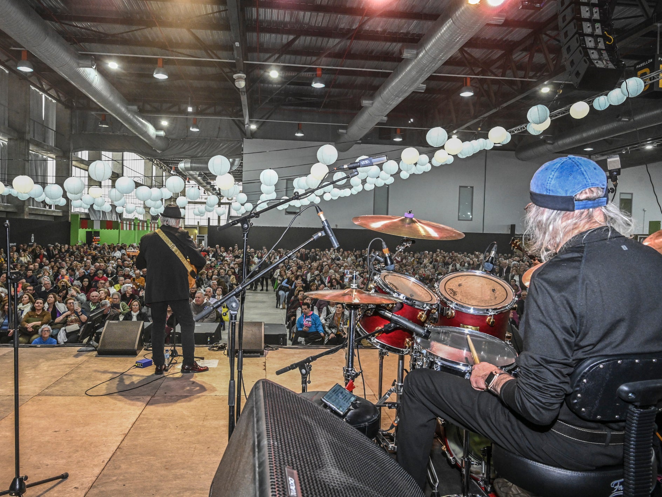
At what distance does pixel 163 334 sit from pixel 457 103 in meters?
13.0

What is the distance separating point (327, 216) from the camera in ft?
58.8

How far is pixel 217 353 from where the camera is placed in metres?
4.42

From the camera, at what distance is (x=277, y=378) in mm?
3653

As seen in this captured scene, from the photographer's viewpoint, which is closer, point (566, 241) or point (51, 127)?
point (566, 241)

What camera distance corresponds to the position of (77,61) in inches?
333

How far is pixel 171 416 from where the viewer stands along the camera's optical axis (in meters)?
2.86

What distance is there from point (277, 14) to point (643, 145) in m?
12.7

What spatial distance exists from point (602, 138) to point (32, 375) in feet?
46.5

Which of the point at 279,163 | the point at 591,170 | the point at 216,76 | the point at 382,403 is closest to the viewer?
the point at 591,170

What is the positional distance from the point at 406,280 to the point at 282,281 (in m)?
8.82

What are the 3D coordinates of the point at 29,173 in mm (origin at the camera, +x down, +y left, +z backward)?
(-2701, 10872, -15743)

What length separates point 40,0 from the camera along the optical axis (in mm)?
8490

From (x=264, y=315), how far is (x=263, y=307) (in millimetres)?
1467

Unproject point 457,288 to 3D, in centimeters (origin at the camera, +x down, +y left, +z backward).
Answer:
(27, -85, -303)

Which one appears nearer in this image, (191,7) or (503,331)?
(503,331)

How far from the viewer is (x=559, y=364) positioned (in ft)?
3.88

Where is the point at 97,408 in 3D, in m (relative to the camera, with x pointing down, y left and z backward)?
(1.07, 1.56, -2.94)

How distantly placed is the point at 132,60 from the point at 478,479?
41.1 feet

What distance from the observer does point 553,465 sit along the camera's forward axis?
1331 mm

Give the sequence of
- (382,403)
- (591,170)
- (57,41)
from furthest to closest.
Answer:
1. (57,41)
2. (382,403)
3. (591,170)

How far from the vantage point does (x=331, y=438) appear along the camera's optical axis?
1.05 metres
